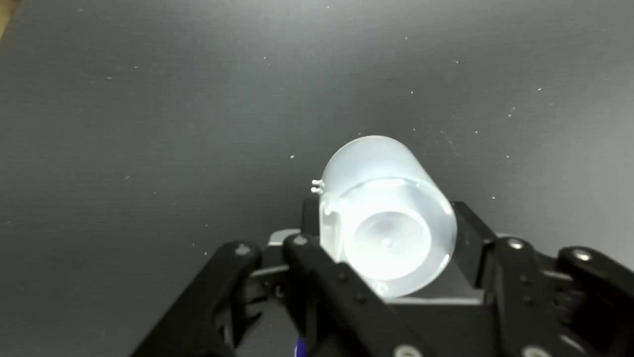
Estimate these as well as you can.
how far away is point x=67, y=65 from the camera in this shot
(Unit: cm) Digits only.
26.5
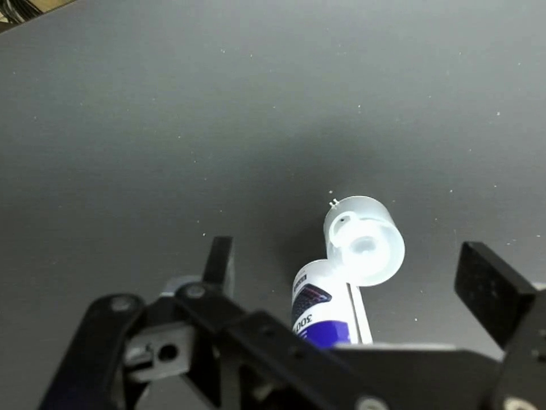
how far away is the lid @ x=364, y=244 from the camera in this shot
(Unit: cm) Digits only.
32.2
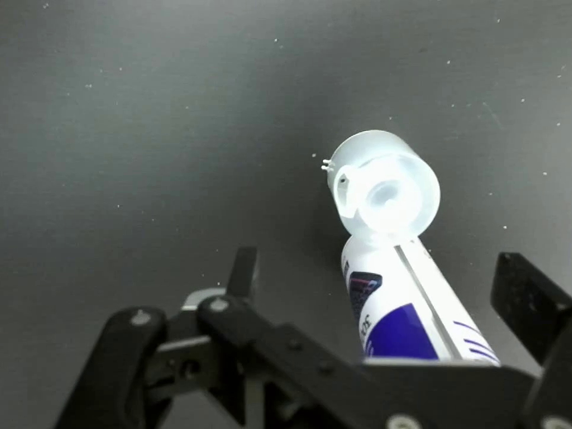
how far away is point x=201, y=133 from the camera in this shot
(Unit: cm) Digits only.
28.3
